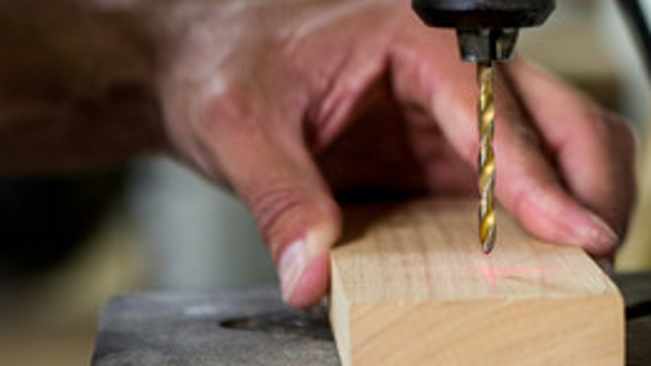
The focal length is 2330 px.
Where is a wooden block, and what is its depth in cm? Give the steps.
Position in the image: (467, 302)
Opposite edges: (332, 280), (624, 329)
Size in pixels = sqrt((624 - 332)^2 + (329 - 280)^2) = 296 px
Real size: about 7.4 cm
Distance from the camera = focal length * real size / size in pixels = 2330 * 7.4 / 296 = 58.2 cm
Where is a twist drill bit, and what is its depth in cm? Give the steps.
Position in the image: (485, 155)
Opposite edges: (485, 63), (487, 250)
Size in pixels = sqrt((487 - 485)^2 + (250 - 63)^2) = 187 px
Real size: about 5.0 cm
Distance from the camera = focal length * real size / size in pixels = 2330 * 5.0 / 187 = 62.3 cm
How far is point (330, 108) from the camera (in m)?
0.760
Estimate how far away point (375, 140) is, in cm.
78.9
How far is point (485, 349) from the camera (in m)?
0.580
